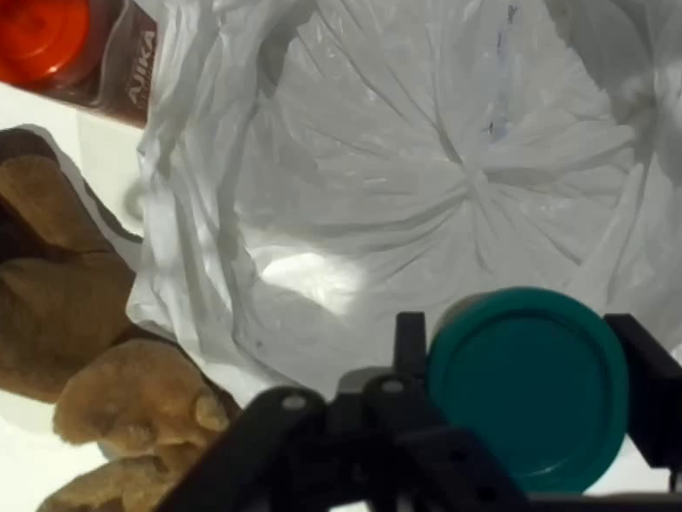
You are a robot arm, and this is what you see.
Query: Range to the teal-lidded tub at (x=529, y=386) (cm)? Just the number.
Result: 13.4
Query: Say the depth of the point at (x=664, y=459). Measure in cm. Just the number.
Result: 12.8
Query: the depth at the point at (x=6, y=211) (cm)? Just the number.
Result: 28.7
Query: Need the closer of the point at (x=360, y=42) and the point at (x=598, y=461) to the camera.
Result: point at (x=598, y=461)
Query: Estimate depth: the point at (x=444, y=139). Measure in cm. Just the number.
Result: 29.8
